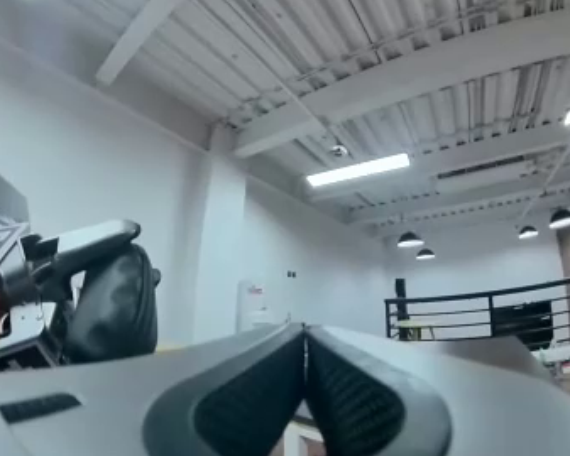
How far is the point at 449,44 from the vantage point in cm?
150.7

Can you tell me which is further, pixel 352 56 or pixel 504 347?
pixel 352 56

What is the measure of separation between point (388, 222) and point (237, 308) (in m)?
4.405

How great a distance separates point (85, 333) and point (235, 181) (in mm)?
2877

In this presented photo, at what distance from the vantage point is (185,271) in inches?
100.66

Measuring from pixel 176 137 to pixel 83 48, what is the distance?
1300 mm

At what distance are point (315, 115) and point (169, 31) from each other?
147.2 centimetres

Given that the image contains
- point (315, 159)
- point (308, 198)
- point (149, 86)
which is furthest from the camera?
point (308, 198)

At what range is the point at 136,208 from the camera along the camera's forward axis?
7.434ft

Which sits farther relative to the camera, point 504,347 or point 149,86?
point 149,86

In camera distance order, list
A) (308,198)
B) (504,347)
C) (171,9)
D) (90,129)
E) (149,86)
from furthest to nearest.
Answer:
(308,198), (149,86), (90,129), (171,9), (504,347)

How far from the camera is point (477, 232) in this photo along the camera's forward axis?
5432 mm

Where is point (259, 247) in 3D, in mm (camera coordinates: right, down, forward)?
(-347, 269, 3507)

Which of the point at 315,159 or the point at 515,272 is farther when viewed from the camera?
the point at 515,272

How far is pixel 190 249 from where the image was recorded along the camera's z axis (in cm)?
258.9

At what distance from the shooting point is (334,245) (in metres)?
5.160

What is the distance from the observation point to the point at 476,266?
5.334 meters

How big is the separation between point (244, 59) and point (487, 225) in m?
6.564

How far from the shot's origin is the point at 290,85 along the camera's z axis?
7.454ft

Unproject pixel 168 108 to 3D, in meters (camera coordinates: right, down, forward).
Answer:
(-1.291, -1.256, 2.465)

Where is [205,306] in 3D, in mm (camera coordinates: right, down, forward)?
(-775, 776, 2452)

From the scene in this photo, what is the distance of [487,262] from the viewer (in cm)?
518.7

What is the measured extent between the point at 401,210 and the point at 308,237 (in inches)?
89.63
